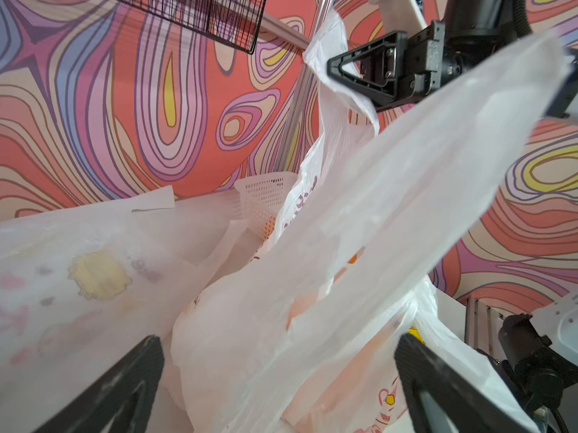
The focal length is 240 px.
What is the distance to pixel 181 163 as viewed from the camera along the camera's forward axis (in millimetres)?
644

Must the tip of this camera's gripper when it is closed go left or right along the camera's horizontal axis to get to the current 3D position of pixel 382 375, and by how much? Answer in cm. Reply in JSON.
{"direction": "right", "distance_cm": 9.7}

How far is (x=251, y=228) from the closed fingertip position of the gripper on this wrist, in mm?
540

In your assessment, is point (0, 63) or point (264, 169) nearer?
point (0, 63)

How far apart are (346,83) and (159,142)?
49.0 cm

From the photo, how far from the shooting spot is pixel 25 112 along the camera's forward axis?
374 mm

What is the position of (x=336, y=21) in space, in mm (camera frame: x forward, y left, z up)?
(239, -47, 181)

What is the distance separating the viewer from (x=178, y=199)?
0.688 meters

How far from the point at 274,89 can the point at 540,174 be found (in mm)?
710

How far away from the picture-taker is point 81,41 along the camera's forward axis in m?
0.391

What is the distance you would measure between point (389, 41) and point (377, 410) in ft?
1.189

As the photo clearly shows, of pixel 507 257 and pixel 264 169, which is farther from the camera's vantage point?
pixel 264 169

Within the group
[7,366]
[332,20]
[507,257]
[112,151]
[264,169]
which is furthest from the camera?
[264,169]

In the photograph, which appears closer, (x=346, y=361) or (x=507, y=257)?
(x=346, y=361)

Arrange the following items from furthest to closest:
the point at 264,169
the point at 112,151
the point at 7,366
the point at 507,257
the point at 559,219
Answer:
1. the point at 264,169
2. the point at 507,257
3. the point at 559,219
4. the point at 112,151
5. the point at 7,366

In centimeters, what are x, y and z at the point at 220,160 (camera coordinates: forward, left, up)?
(74.6, 21.4, 16.6)

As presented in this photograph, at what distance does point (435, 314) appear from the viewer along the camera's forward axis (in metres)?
0.249

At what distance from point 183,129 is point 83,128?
0.210 m

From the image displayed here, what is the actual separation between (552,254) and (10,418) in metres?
0.952

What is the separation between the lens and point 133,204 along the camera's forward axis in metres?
0.521

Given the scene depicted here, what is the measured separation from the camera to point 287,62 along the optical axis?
30.29 inches

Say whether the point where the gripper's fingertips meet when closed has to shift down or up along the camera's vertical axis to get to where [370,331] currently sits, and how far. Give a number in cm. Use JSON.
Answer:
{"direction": "down", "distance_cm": 6.2}

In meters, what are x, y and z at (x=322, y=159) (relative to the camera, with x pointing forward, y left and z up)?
(0.313, -0.042, 0.069)

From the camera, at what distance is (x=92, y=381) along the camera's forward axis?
276 millimetres

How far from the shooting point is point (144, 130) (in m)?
0.534

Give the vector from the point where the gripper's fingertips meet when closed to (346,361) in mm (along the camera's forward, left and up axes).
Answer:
(162, -64, -92)

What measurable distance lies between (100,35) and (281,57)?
0.481m
